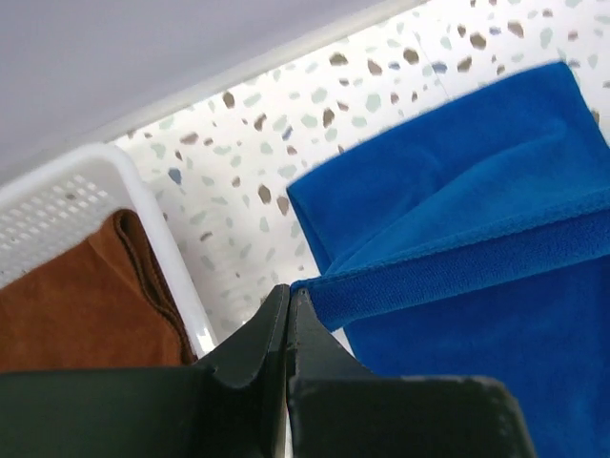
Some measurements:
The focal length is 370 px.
Range to pixel (221, 153)?
Answer:
About 40.2 cm
How far does pixel (25, 364) lie from the point of view of this shot?
Answer:
About 33.3 cm
Tell me the distance from the viewpoint to pixel (497, 241).
Answer:
About 16.0 cm
